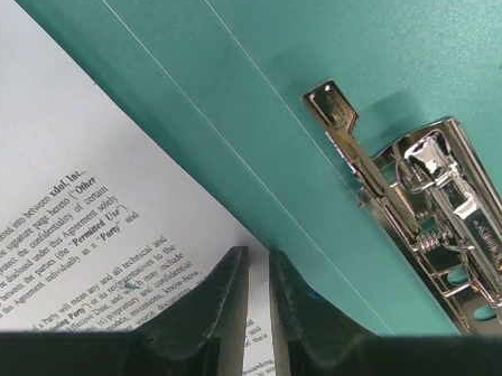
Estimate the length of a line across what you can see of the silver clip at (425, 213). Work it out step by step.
Actual size ≈ 3.3 cm
Edge pixels: (389, 235), (487, 177)
Size in the image = √((487 − 389)² + (235 − 177)²) = 114 px
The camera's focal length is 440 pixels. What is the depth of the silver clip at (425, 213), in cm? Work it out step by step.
Depth = focal length × actual size ÷ size in the image = 440 × 3.3 ÷ 114 = 12.7 cm
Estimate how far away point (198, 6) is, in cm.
11.1
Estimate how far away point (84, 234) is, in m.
0.15
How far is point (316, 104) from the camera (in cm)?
11.8
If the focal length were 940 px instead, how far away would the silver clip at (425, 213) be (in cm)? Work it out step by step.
Depth = focal length × actual size ÷ size in the image = 940 × 3.3 ÷ 114 = 27.2 cm
